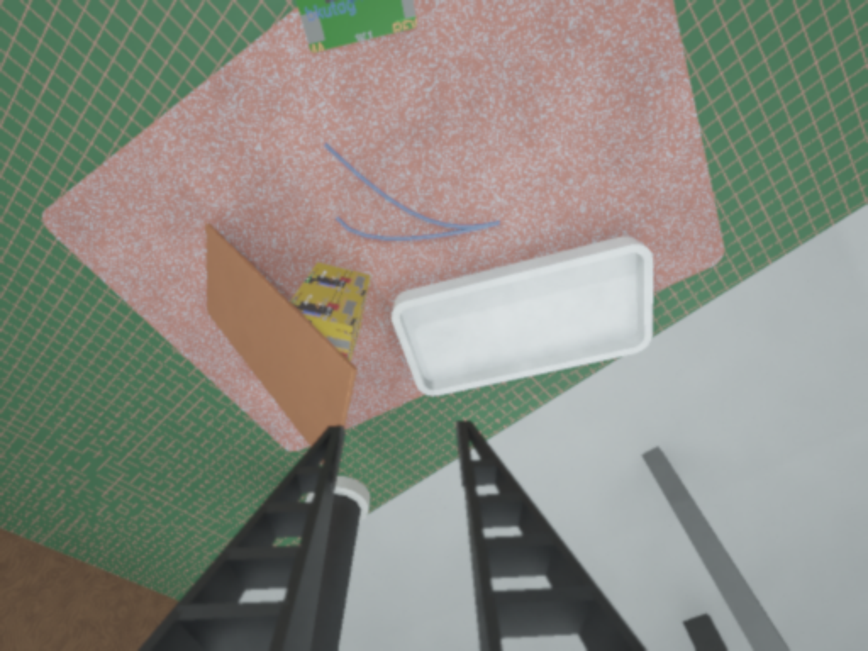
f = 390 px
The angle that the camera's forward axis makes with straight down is 30°.
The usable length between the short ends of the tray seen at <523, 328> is 24.2cm.
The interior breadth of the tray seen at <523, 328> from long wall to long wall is 11.0cm.
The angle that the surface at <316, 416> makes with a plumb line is 45°.
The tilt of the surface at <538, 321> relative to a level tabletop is 0°.
